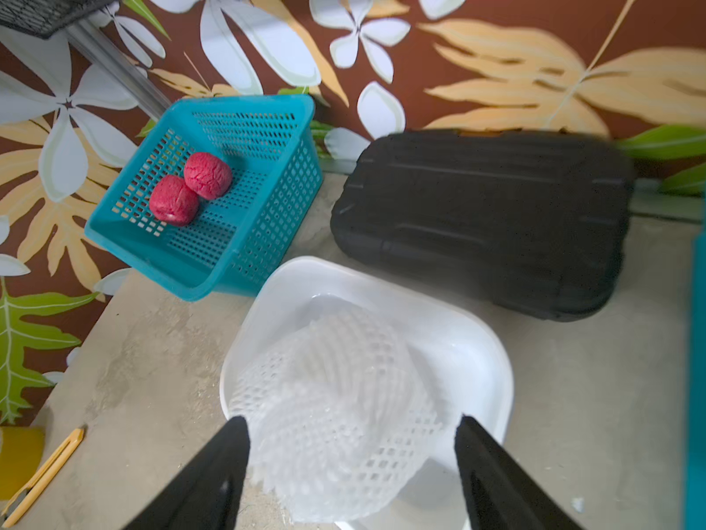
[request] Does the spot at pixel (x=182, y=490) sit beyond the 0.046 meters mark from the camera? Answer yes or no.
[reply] yes
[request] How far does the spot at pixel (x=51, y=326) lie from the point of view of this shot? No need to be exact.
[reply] 0.53 meters
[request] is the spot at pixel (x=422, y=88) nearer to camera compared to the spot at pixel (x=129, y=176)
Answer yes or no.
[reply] yes
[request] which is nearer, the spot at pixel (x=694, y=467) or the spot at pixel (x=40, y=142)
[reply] the spot at pixel (x=694, y=467)
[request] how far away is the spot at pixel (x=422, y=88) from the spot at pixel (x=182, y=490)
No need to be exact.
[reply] 0.34 meters
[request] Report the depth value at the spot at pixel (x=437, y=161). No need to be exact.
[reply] 0.29 meters
